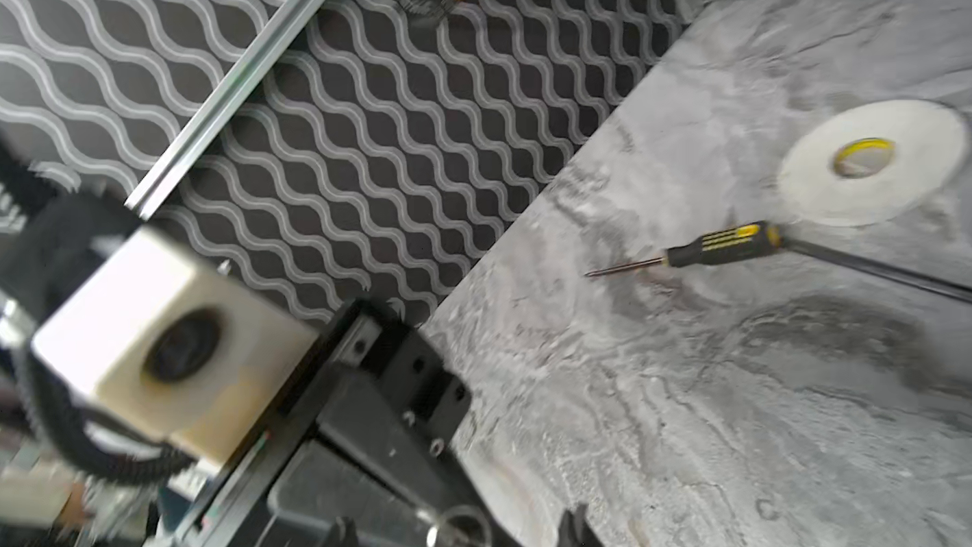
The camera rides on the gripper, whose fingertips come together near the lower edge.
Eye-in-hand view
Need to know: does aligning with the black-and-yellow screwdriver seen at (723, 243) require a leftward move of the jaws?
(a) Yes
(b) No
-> b
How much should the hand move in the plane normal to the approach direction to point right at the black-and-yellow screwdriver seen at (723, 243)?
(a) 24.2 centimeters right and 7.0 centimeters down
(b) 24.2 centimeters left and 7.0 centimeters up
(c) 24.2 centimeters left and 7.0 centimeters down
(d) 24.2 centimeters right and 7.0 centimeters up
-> a
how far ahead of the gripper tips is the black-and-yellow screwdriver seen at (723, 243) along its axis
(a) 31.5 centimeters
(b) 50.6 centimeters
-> a
